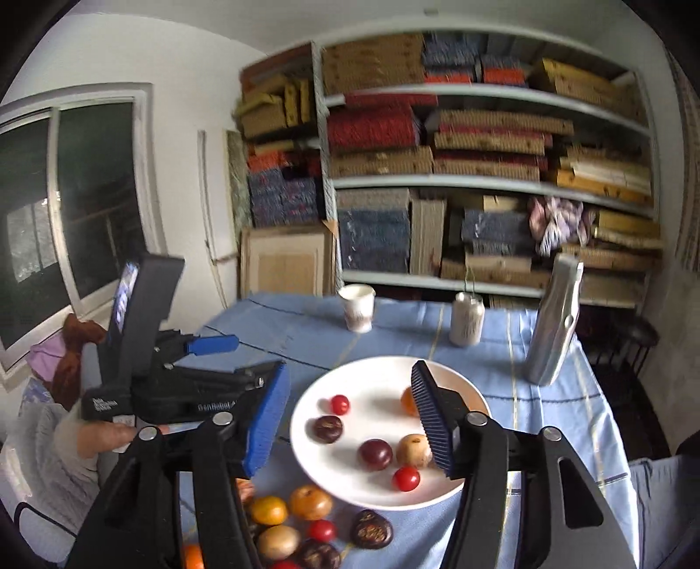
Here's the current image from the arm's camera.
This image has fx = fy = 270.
Tell me how far it is between the surface at <137, 405> and the surface at <296, 79>. [m]
Approximately 1.787 m.
Looking at this photo, what's the depth of the surface at <296, 79>? [m]
Approximately 1.216 m.
What distance separates the surface at <573, 266> from the camera? [m]
Approximately 0.282 m.
Is the gap between the camera and the surface at <137, 405> smaller than 0.3 m? Write 1 for yes and 0 for no.
1
What's the camera-distance offset of the surface at <245, 248> beyond the surface at <531, 280>? [m]
Approximately 0.467 m.
I'd like the distance from the camera to the surface at <499, 182>. [m]
Approximately 1.039 m.
